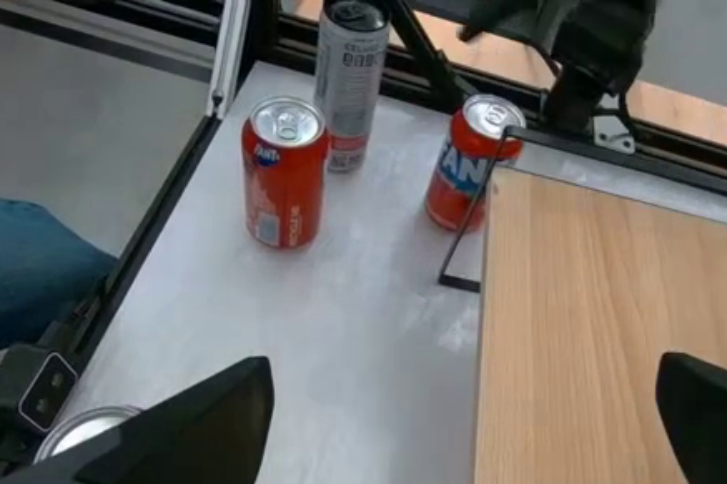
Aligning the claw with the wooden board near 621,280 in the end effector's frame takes 12.2 cm right and 5.8 cm down.
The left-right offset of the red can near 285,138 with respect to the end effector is 10.3 cm left.
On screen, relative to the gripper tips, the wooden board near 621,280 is higher.
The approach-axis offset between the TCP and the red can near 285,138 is 30.1 cm.
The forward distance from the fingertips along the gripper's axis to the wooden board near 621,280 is 23.4 cm.
